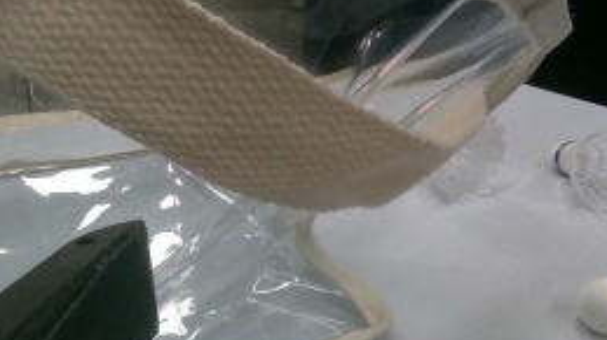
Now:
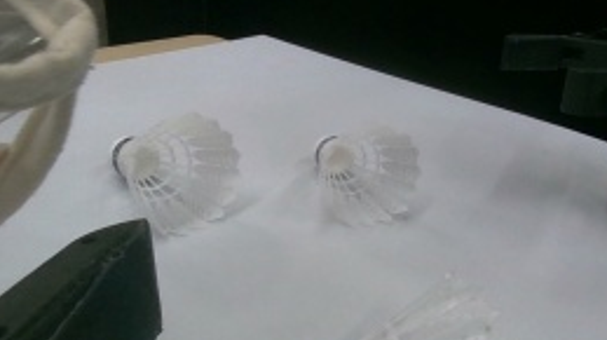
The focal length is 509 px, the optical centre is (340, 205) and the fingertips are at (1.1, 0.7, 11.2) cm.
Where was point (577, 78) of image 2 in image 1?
out of view
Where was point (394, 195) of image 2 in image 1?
out of view
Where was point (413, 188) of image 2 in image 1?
out of view
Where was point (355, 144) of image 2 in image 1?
[593, 146]
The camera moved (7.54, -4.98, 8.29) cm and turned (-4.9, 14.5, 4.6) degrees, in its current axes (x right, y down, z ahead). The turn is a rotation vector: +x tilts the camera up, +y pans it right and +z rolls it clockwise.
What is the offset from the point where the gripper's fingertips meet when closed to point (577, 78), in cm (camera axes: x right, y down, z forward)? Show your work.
In image 1: out of view, so can't triangulate
Depth by eye ≈ 29.5 cm
Right of the camera ≈ 13.9 cm
Down from the camera ≈ -7.4 cm
From the fingertips = (right, down, depth) - fingertips = (13.9, -7.4, 29.5) - (1.1, 0.7, 11.2) = (12.8, -8.1, 18.3) cm
Between the fingers? no
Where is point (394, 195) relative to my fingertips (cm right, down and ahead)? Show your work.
In image 1: out of view, so can't triangulate
Depth by eye ≈ 31.6 cm
Right of the camera = (x - centre x) * depth / focal length = (394 - 340) * 31.6 / 509 = 3.4 cm
Down from the camera = (y - centre y) * depth / focal length = (195 - 205) * 31.6 / 509 = -0.6 cm
From the fingertips = (right, down, depth) - fingertips = (3.4, -0.6, 31.6) - (1.1, 0.7, 11.2) = (2.3, -1.3, 20.4) cm
Between the fingers? no
